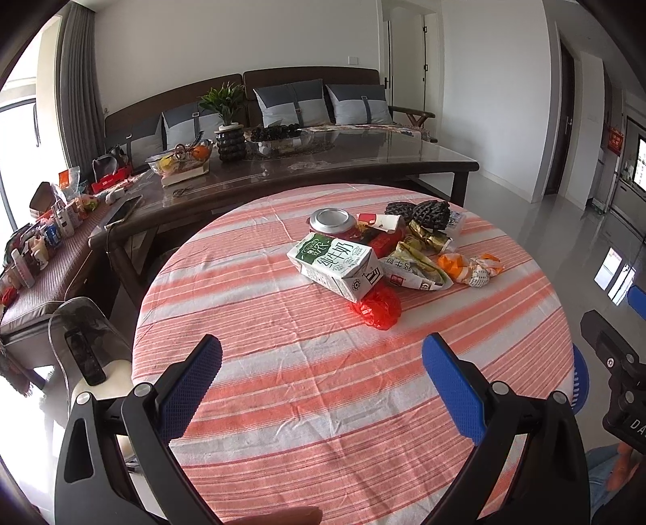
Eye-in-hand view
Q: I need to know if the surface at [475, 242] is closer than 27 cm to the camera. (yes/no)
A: no
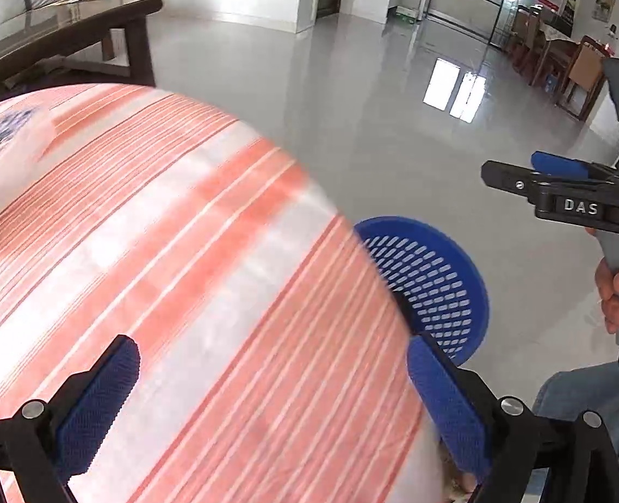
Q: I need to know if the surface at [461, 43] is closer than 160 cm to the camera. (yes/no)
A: no
